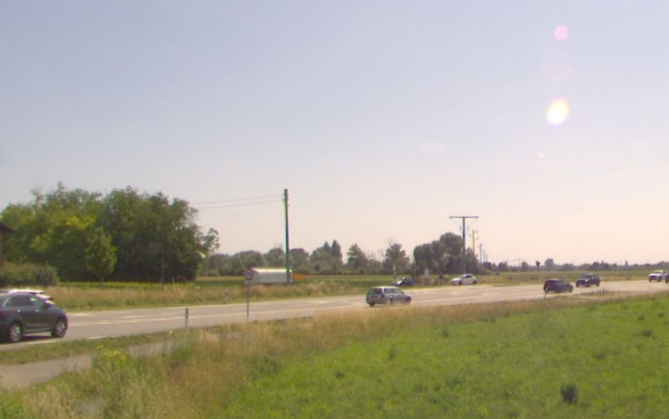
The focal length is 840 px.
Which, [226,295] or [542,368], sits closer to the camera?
[542,368]

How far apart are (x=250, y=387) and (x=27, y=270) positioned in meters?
60.3

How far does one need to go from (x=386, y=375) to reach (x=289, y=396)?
434 cm

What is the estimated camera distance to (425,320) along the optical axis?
4403 cm

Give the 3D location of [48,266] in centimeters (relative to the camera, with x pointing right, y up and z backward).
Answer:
(-2456, -511, -8073)

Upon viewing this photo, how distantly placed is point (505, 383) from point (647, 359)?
8.21 m

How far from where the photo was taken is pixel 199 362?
25.6 meters

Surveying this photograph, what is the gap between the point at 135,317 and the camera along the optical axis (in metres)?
46.4

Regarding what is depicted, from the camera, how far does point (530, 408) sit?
19564 mm

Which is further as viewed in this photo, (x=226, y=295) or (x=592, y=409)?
(x=226, y=295)

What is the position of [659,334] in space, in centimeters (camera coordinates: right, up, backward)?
(1585, -580, -3872)

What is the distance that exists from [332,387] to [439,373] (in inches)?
163

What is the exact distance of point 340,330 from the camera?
37.0 metres

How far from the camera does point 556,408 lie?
19234 mm

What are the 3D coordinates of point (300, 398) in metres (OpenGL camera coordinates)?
(-0.83, -4.64, -21.69)

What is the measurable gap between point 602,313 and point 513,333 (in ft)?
56.3

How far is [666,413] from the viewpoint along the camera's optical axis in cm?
1794

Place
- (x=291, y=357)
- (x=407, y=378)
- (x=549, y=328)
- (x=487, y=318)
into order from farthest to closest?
1. (x=487, y=318)
2. (x=549, y=328)
3. (x=291, y=357)
4. (x=407, y=378)

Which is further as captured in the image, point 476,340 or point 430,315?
point 430,315

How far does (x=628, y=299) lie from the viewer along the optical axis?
72287 millimetres

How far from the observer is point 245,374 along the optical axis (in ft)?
79.7

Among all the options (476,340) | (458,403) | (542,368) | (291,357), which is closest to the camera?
(458,403)

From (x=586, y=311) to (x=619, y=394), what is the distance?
39.0m
